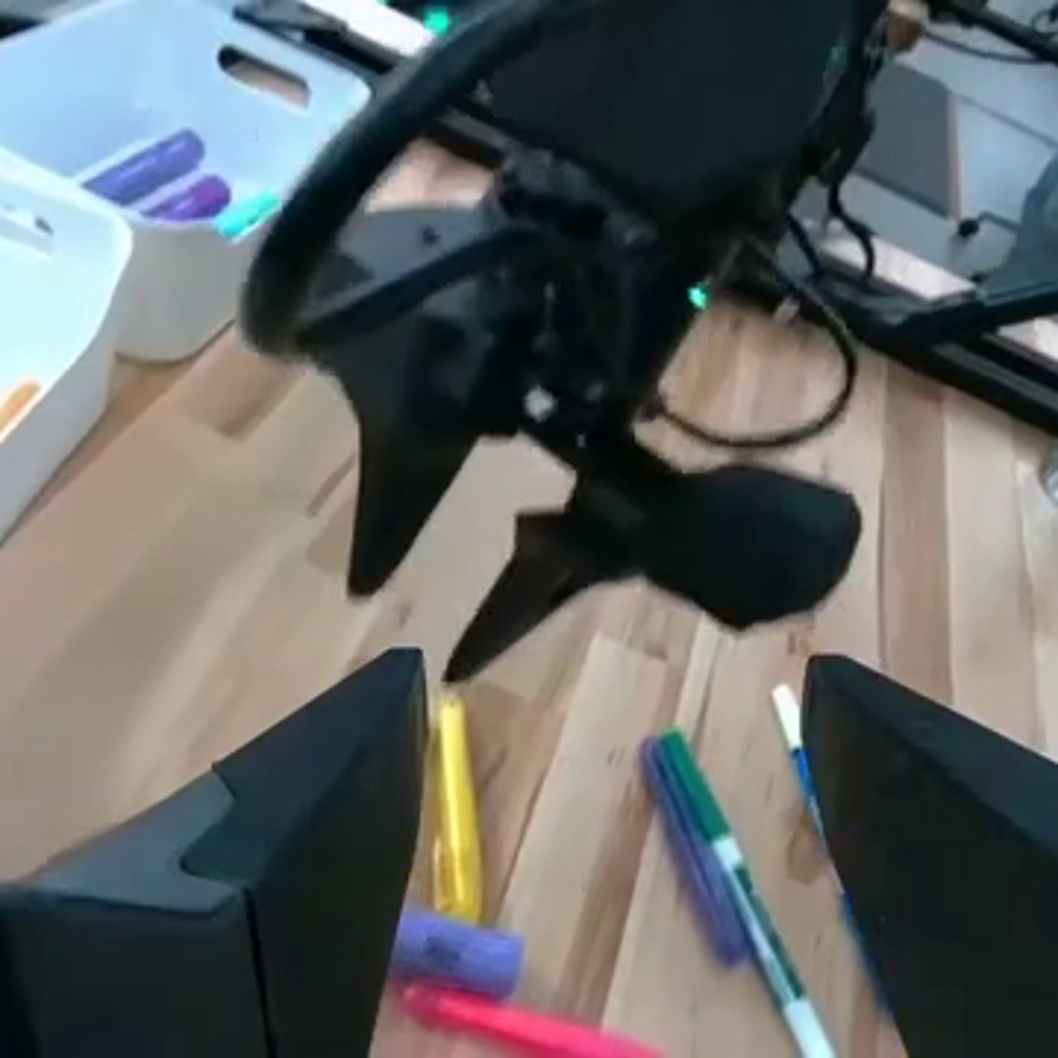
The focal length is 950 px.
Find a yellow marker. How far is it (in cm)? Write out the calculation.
Position in the image: (459, 847)
Opposite edges: (458, 700), (458, 918)
Span in the image = 918 - 700 = 218 px
Physical span ≈ 8.1 cm
Distance = focal length · physical span / span in the image = 950 · 8.1 / 218 = 35.3 cm
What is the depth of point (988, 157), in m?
3.455
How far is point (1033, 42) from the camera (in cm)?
150.0
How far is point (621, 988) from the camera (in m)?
0.321
